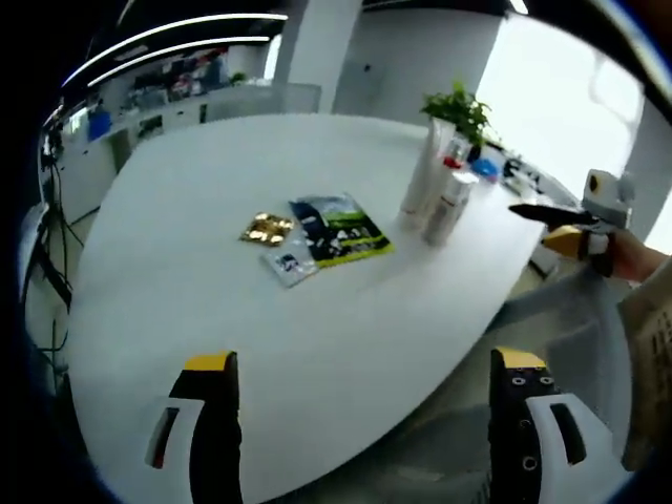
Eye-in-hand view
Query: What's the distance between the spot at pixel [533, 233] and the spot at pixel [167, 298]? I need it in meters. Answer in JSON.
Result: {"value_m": 0.85}
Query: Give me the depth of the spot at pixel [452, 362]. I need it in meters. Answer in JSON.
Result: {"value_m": 0.21}
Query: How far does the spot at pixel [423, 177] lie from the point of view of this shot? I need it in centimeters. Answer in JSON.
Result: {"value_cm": 30}
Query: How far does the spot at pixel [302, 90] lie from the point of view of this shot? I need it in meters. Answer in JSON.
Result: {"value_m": 1.51}
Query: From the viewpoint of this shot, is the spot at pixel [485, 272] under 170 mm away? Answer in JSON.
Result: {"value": false}
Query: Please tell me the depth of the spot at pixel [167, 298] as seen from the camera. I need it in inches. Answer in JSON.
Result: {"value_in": 7}
